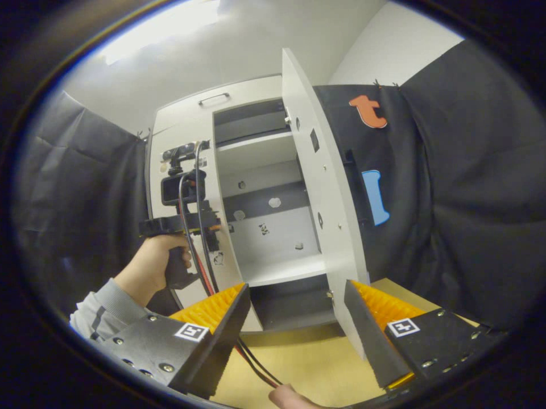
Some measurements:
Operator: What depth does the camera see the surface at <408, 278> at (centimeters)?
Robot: It's 78.7cm away.
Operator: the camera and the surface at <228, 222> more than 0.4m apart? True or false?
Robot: true
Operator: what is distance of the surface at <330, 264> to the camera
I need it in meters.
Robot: Around 0.366m.
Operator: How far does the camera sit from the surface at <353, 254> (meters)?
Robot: Approximately 0.212m.
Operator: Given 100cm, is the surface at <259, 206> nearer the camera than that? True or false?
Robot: true
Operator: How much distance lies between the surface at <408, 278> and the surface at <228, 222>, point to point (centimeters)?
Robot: My estimate is 108.3cm.
